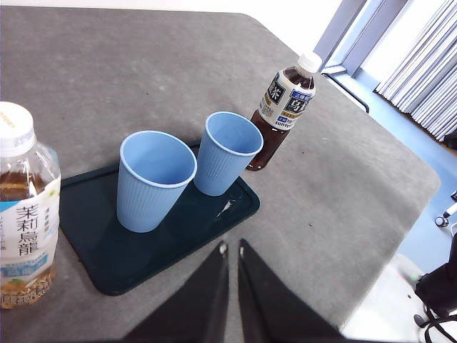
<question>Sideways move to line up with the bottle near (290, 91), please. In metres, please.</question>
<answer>Right 0.080 metres.</answer>
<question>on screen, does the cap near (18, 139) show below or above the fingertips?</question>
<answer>Above.</answer>
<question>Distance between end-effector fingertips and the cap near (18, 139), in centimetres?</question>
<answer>Around 14.7 centimetres.</answer>
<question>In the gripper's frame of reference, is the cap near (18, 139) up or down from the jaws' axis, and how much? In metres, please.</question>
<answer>Up 0.023 metres.</answer>
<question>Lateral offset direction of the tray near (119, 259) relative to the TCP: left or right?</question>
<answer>Left.</answer>
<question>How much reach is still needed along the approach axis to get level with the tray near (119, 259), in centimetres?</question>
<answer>Around 20.9 centimetres.</answer>
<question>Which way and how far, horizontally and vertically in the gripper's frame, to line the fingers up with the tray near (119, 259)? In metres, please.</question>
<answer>Left 0.132 metres, down 0.152 metres.</answer>
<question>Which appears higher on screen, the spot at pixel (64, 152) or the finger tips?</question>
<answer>The spot at pixel (64, 152).</answer>
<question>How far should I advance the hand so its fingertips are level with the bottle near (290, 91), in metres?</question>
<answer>Around 0.366 metres.</answer>
